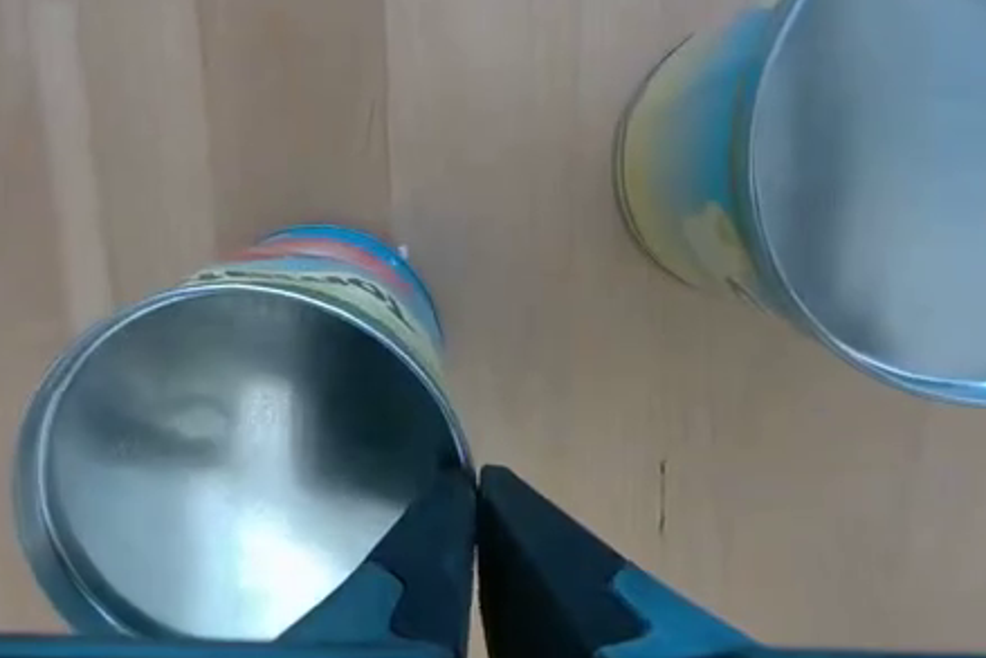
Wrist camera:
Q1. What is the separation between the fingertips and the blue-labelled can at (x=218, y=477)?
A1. Approx. 4.0 cm

